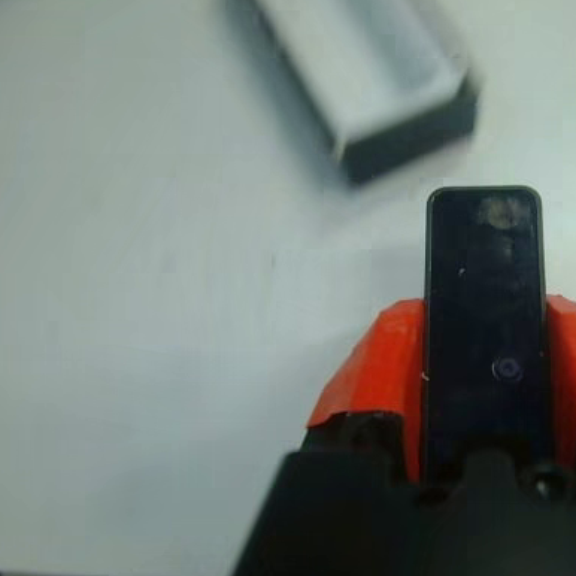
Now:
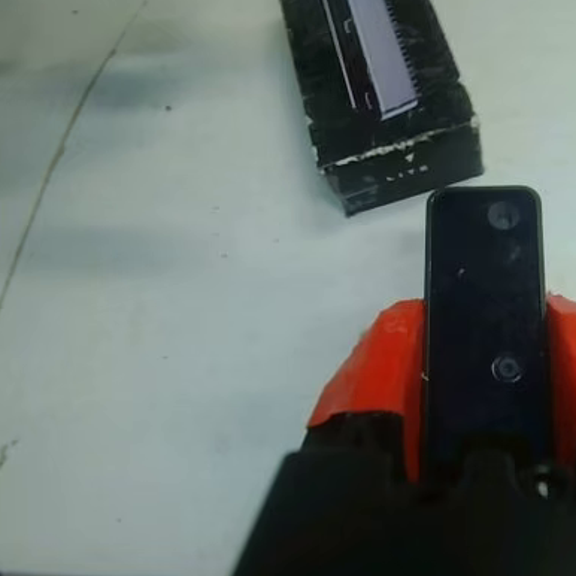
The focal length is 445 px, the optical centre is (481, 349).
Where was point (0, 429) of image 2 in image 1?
out of view
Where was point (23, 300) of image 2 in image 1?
out of view
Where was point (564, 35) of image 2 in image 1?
out of view
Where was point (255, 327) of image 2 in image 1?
[110, 26]
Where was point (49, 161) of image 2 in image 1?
out of view
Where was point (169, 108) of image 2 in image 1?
out of view
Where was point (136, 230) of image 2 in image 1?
out of view
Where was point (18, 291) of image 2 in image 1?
out of view
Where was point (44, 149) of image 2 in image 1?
out of view
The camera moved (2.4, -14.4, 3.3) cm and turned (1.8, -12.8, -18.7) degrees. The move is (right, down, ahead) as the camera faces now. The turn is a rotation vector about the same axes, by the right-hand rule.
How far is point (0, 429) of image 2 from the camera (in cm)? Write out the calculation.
Match in image 1: out of view, so can't triangulate
Depth by eye ≈ 15.9 cm
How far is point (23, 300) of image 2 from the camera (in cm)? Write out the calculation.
Match in image 1: out of view, so can't triangulate
Depth by eye ≈ 17.4 cm
